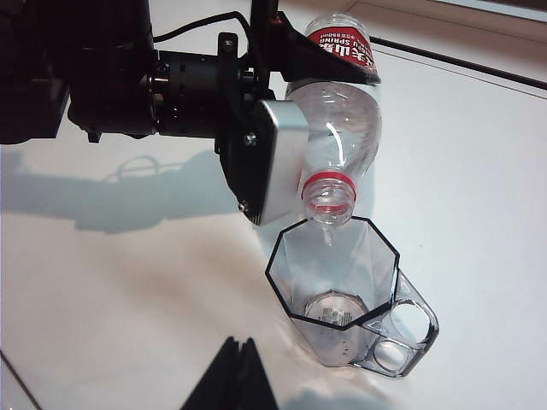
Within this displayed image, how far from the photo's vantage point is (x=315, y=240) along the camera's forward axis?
27.3 cm

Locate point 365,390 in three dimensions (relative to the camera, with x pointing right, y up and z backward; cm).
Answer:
(6.3, -13.5, -28.2)

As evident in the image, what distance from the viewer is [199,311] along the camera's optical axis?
0.336 meters

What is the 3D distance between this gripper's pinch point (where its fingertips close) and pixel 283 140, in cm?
12.1

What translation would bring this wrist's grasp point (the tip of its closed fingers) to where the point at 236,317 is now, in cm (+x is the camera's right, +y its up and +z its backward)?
(-2.7, -5.9, -23.3)

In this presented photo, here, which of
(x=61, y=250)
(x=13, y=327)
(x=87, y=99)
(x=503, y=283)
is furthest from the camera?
(x=61, y=250)

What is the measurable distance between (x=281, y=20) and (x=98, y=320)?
0.288 m

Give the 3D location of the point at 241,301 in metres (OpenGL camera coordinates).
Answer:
(-0.032, -0.084, -0.337)

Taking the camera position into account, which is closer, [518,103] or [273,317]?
[273,317]

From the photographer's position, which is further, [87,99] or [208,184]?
[208,184]

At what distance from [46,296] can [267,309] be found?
21.0 centimetres

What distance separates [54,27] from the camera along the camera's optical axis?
21.1 cm

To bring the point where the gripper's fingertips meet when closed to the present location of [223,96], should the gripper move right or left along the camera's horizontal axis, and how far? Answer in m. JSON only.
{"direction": "left", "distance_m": 0.025}

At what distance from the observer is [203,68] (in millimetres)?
251

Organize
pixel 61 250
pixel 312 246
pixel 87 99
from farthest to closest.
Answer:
pixel 61 250, pixel 312 246, pixel 87 99

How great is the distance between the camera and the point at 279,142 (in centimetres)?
19.4

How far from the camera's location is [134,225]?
40.5 centimetres

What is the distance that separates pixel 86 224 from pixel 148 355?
6.70 inches

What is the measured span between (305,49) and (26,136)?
18.8 cm

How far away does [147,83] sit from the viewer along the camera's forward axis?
0.809 ft

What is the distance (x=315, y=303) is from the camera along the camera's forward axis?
0.324 metres

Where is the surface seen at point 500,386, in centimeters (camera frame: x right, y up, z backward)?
(15.5, -12.8, -27.2)

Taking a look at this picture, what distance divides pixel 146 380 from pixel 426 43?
1.723 ft

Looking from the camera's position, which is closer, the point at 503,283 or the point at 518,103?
the point at 503,283

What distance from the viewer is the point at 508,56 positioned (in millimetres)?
498

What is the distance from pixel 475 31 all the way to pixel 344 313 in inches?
17.91

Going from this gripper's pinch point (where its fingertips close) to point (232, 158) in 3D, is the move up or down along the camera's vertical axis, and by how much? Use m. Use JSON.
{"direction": "up", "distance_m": 0.064}
